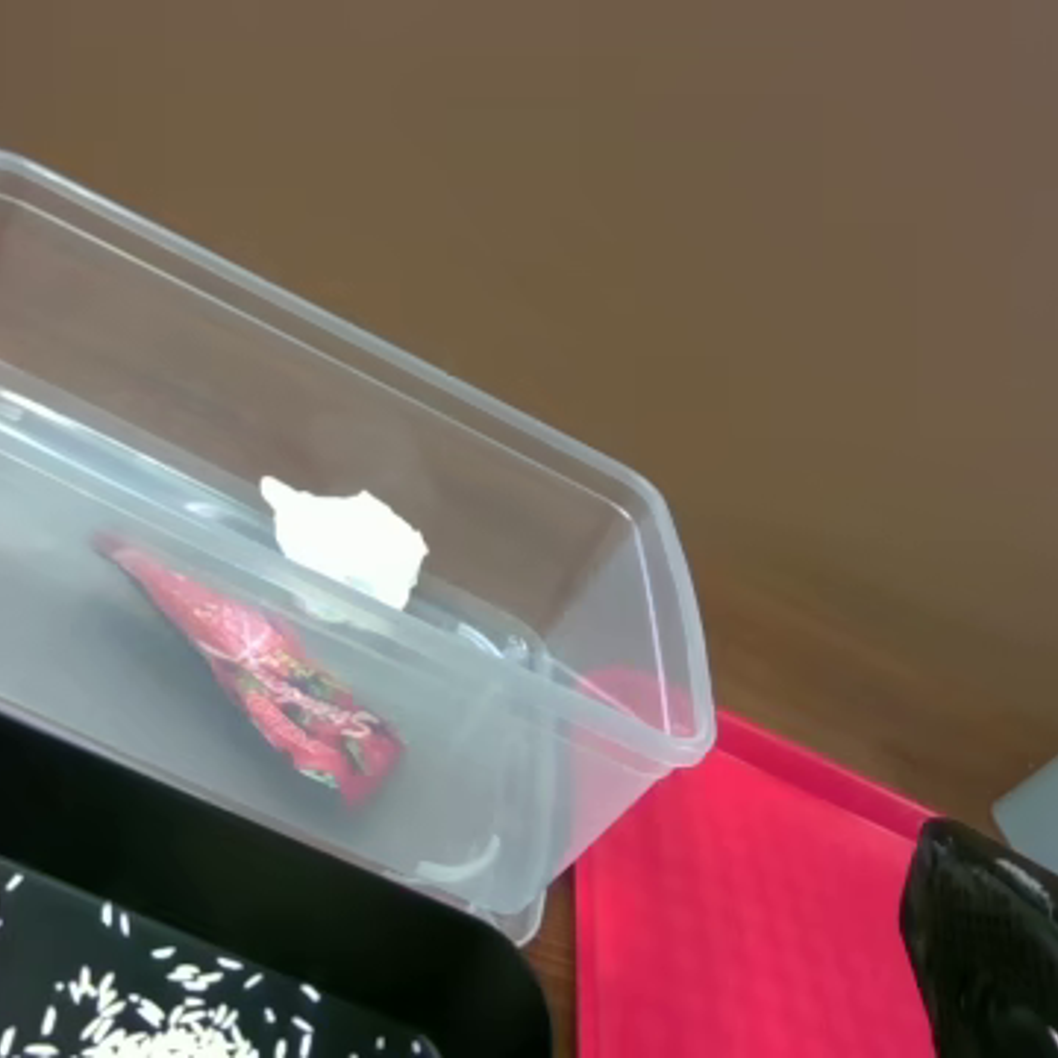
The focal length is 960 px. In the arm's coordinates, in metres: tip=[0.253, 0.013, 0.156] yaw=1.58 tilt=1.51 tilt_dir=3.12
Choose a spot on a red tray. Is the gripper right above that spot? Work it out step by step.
Red tray: pixel (745, 877)
Spot straight below the gripper: below the picture
Offset right in the picture: about 0.220 m
Offset up in the picture: about 0.203 m
Picture right, in the arm's axes = (cos(yaw), sin(yaw)) = (cos(1.58), sin(1.58)) = (-0.009, 1.000)
Picture up, in the arm's axes = (-sin(yaw), cos(yaw)) = (-1.000, -0.009)
Move = offset right * picture right + offset up * picture up = 0.220 * (-0.009, 1.000) + 0.203 * (-1.000, -0.009) = (-0.205, 0.218) m
Target = tip + move = (0.253, 0.013) + (-0.205, 0.218) = (0.048, 0.231) m
Distance to move = sqrt((-0.205)^2 + 0.218^2) = 0.299 m
Lined up (within 0.02 m)? 0.299 >= 0.02, so no
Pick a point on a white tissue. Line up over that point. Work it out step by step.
White tissue: pixel (345, 539)
Spot straight below the gripper: below the picture
Offset right in the picture: about 0.015 m
Offset up in the picture: about 0.259 m
Picture right, in the arm's axes = (cos(yaw), sin(yaw)) = (cos(1.58), sin(1.58)) = (-0.009, 1.000)
Picture up, in the arm's axes = (-sin(yaw), cos(yaw)) = (-1.000, -0.009)
Move = offset right * picture right + offset up * picture up = 0.015 * (-0.009, 1.000) + 0.259 * (-1.000, -0.009) = (-0.259, 0.013) m
Target = tip + move = (0.253, 0.013) + (-0.259, 0.013) = (-0.006, 0.026) m
Distance to move = sqrt((-0.259)^2 + 0.013^2) = 0.259 m
Lined up already (within 0.02 m)? 0.259 >= 0.02, so no
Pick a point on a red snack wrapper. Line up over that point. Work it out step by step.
Red snack wrapper: pixel (333, 736)
Spot straight below the gripper: below the picture
Offset right in the picture: about 0.022 m
Offset up in the picture: about 0.148 m
Picture right, in the arm's axes = (cos(yaw), sin(yaw)) = (cos(1.58), sin(1.58)) = (-0.009, 1.000)
Picture up, in the arm's axes = (-sin(yaw), cos(yaw)) = (-1.000, -0.009)
Move = offset right * picture right + offset up * picture up = 0.022 * (-0.009, 1.000) + 0.148 * (-1.000, -0.009) = (-0.148, 0.021) m
Target = tip + move = (0.253, 0.013) + (-0.148, 0.021) = (0.105, 0.034) m
Distance to move = sqrt((-0.148)^2 + 0.021^2) = 0.149 m
Lined up already (within 0.02 m)? 0.149 >= 0.02, so no
